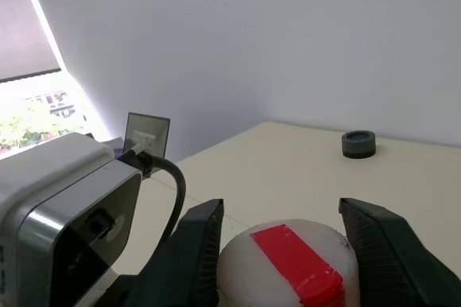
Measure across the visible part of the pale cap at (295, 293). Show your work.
Real size ≈ 3.5 cm
Edges: (219, 300), (358, 289)
Apparent size = sqrt((358 - 219)^2 + (300 - 289)^2) = 139 px
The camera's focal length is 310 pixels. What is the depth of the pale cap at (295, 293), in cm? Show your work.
Depth = focal length * real size / apparent size = 310 * 3.5 / 139 = 7.8 cm
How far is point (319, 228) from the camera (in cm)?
9.2
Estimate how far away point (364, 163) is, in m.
0.566
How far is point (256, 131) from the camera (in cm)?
82.9
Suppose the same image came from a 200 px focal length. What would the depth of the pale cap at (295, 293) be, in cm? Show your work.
Depth = focal length * real size / apparent size = 200 * 3.5 / 139 = 5.0 cm
